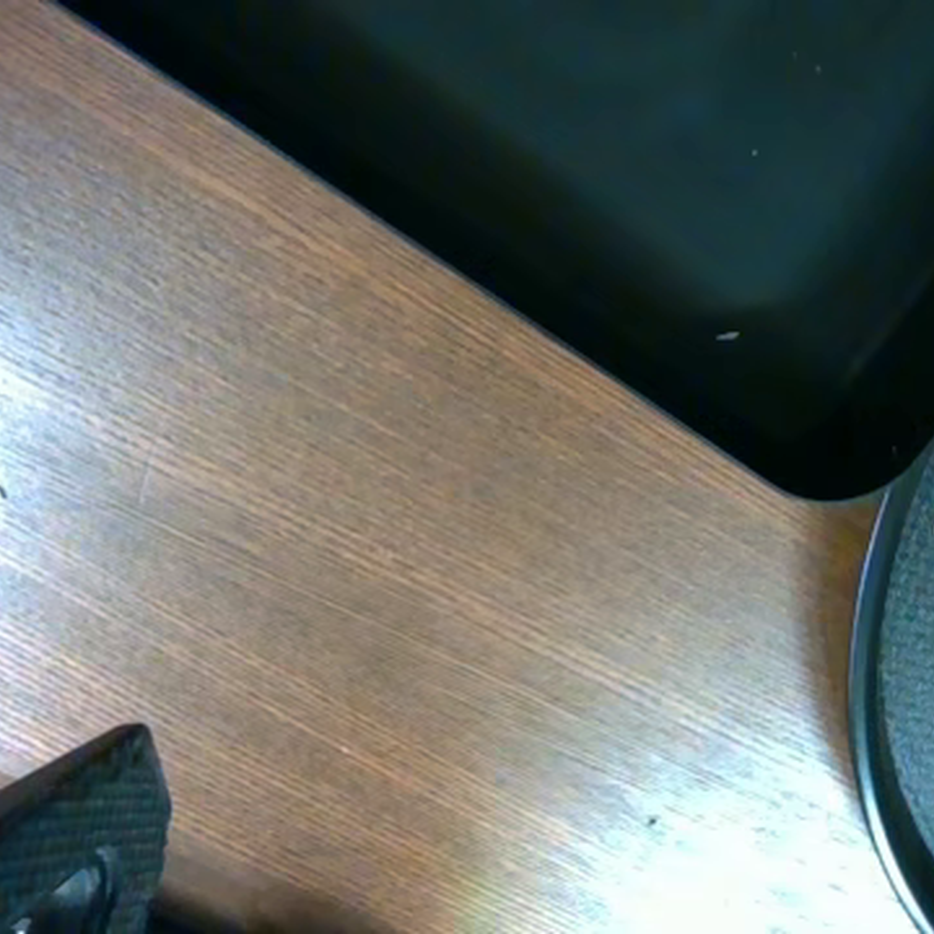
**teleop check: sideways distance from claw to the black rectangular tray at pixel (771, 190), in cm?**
5.1 centimetres right

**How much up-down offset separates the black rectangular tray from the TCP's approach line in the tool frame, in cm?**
4.1 centimetres up

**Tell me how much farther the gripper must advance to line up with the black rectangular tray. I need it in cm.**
approx. 16.2 centimetres

